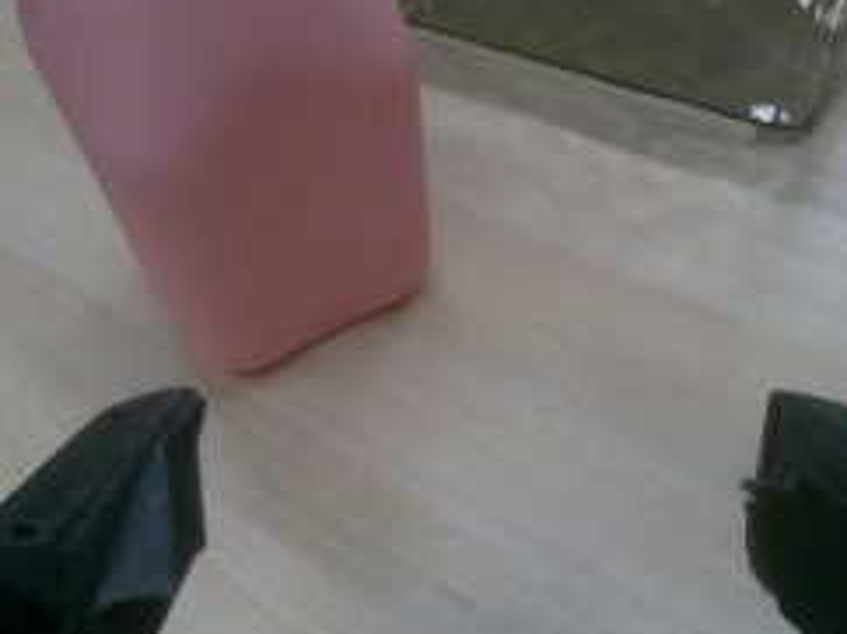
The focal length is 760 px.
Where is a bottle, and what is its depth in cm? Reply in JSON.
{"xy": [243, 152], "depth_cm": 13.9}
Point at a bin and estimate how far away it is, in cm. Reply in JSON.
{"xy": [715, 26], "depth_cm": 20.7}
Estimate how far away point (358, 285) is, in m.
0.179
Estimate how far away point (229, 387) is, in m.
0.186
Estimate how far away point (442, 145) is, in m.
0.235
